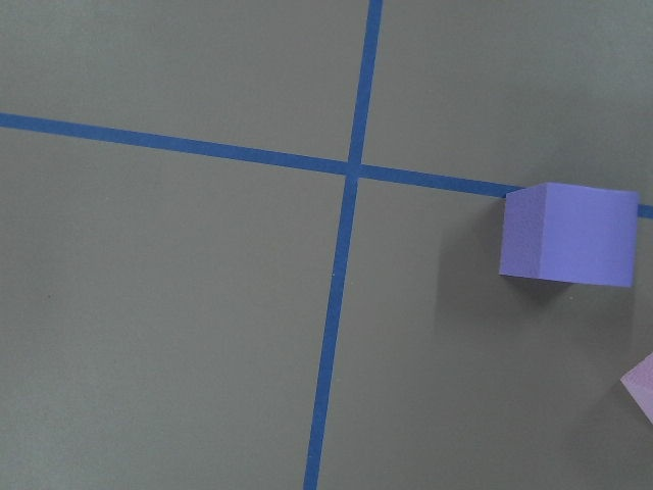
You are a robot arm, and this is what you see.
Query: If I'm looking through this camera, how far away is the spot at (277, 247) in centimeters? A rough figure will do.
Result: 35 cm.
Query: distance camera the spot at (232, 308)
Use centimeters. A rough figure will do.
Result: 35 cm.
Query: Now find how far the spot at (404, 131) is from the spot at (242, 395). Use centimeters. A rough figure will do.
Result: 23 cm.
Query: What's the spatial distance between the spot at (308, 129) and the spot at (277, 247) in centimeters? A rough figure will do.
Result: 9 cm.
Query: Check whether the distance from the camera to the spot at (404, 131) is below 60 cm.
Result: Yes.
